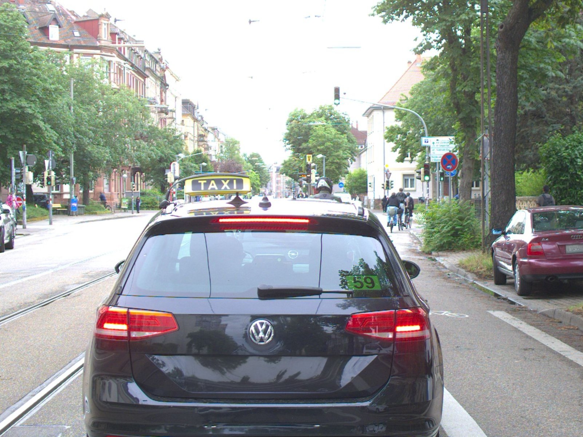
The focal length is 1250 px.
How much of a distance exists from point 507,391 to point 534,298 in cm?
979

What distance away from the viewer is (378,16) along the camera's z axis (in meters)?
39.1

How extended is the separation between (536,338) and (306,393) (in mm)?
8930

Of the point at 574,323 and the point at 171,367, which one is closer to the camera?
the point at 171,367

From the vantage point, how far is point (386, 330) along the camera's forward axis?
18.5 feet

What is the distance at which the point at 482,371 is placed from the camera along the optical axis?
437 inches

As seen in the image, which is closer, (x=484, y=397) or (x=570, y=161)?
(x=484, y=397)

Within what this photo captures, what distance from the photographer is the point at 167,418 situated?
18.1 ft

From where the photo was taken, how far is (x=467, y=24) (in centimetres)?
3235

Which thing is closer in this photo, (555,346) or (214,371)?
(214,371)

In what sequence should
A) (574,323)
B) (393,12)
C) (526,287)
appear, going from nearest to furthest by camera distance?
(574,323), (526,287), (393,12)

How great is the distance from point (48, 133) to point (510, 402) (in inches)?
2755

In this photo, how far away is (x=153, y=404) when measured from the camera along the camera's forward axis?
5.60 metres

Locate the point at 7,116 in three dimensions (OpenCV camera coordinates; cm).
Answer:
(-1725, -616, 7609)

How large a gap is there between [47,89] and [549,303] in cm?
6304

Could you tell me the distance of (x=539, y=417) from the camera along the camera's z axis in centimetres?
887

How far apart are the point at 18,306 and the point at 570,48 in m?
23.4

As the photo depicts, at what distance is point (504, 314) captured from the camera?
17.0 metres

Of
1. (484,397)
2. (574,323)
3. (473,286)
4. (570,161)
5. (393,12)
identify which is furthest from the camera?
(393,12)

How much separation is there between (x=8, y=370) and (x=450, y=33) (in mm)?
24023

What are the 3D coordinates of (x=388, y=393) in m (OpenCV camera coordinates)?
(0.43, 0.77, 5.52)

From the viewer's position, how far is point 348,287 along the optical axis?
220 inches

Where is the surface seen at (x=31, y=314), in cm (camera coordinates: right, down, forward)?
(-329, 121, 1589)
